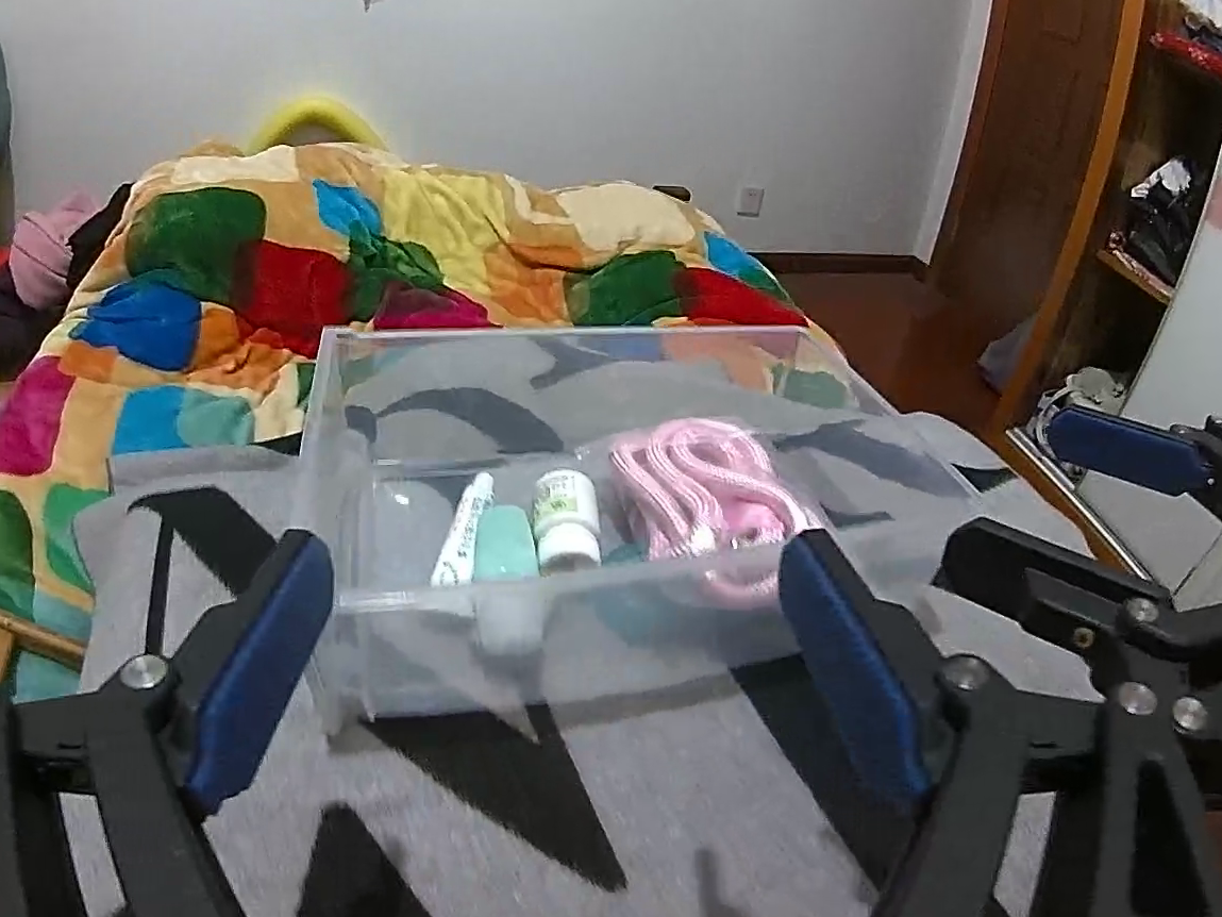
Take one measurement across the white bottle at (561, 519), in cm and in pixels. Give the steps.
Actual size ≈ 2.8 cm
Endpoints: (531, 525), (598, 513)
Size in the image = √((598 − 531)² + (525 − 513)²) = 68 px
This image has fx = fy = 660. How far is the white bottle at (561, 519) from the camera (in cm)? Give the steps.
Distance from the camera = focal length × actual size ÷ size in the image = 660 × 2.8 ÷ 68 = 27.2 cm
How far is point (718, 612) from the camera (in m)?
0.205
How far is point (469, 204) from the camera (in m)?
0.849
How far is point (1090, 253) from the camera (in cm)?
106.1
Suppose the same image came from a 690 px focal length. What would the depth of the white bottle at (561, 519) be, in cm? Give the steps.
Distance from the camera = focal length × actual size ÷ size in the image = 690 × 2.8 ÷ 68 = 28.4 cm
